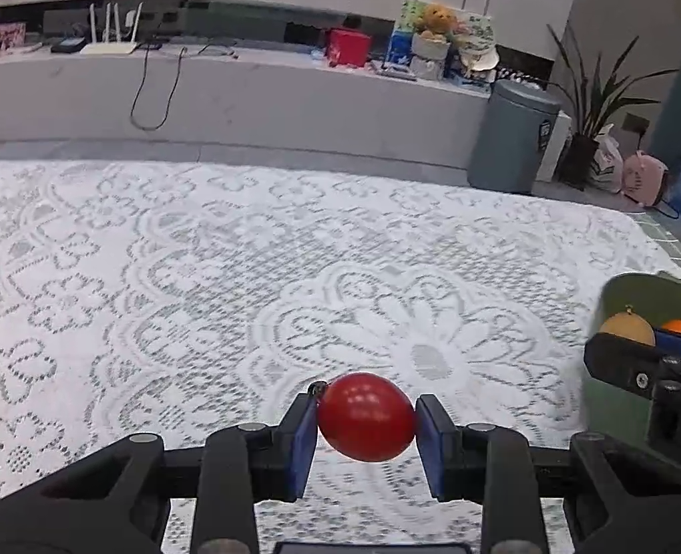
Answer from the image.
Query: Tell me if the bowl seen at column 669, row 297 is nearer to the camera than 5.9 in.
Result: No
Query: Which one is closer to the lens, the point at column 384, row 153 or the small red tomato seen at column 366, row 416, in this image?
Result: The small red tomato seen at column 366, row 416
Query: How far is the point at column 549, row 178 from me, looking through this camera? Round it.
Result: Approx. 197 cm
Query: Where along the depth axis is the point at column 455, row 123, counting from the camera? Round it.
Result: Approx. 179 cm
